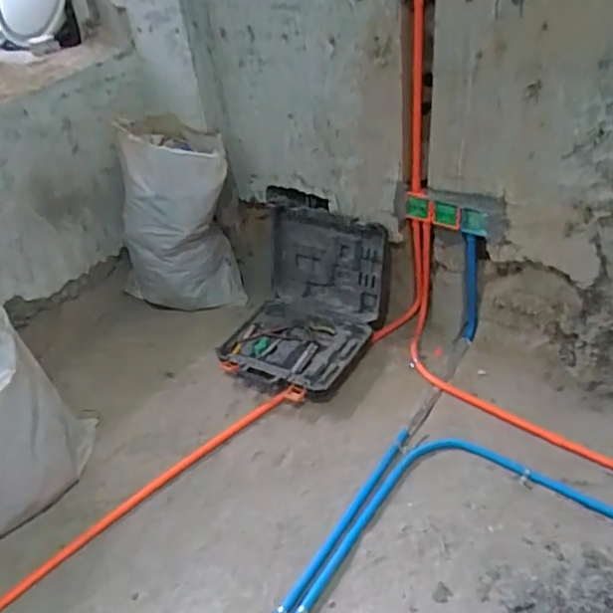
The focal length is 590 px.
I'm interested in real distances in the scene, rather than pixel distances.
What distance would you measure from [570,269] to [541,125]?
15.38 inches

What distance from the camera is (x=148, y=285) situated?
1.945 meters

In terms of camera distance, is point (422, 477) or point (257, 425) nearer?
point (422, 477)

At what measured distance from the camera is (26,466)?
1366 mm

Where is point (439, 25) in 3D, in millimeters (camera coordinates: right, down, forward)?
(313, -662, 1388)

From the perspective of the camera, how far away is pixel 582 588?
1252 millimetres

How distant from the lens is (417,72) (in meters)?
1.463

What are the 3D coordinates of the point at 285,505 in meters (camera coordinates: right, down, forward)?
(-0.054, 0.500, 1.483)

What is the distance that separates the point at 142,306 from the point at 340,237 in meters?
0.715

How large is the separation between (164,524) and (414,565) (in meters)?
0.615

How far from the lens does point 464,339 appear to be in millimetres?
1852

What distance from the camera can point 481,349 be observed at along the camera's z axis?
180.9cm

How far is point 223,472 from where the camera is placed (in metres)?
1.552

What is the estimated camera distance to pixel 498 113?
140.9 cm

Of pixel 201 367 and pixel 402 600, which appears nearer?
pixel 402 600

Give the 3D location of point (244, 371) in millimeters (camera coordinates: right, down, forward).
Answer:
(-184, 192, 1739)

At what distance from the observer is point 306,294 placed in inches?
76.92

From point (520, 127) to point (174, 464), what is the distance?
47.44 inches

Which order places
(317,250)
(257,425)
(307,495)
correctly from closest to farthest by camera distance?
(307,495) → (257,425) → (317,250)

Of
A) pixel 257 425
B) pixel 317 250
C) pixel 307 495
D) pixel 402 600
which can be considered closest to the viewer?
pixel 402 600

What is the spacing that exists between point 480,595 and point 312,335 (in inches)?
34.59

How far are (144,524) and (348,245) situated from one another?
985 mm

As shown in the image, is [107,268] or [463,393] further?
[107,268]
